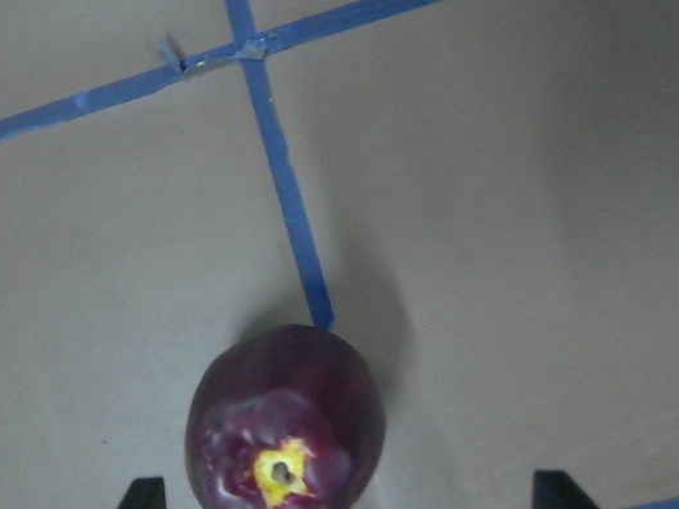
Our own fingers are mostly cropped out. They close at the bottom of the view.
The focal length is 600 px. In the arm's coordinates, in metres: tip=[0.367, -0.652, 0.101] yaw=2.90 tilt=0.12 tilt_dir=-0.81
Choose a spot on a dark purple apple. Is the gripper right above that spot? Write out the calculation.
Dark purple apple: at (285, 434)
Where the gripper would land: (349, 430)
Gap right in the picture ≈ -0.022 m
Gap up in the picture ≈ 0.000 m
Picture right, in the arm's axes = (cos(yaw), sin(yaw)) = (cos(2.90), sin(2.90)) = (-0.971, 0.239)
Picture up, in the arm's axes = (-sin(yaw), cos(yaw)) = (-0.239, -0.971)
Move = gap right × picture right + gap up × picture up = -0.022 × (-0.971, 0.239) + 0.000 × (-0.239, -0.971) = (0.021, -0.005) m
Goal = tip + move = (0.367, -0.652) + (0.021, -0.005) = (0.388, -0.657) m
Length of the move = √(0.021² + (-0.005)²) = 0.022 m
Lined up (within 0.02 m)? 0.022 ≥ 0.02, so no
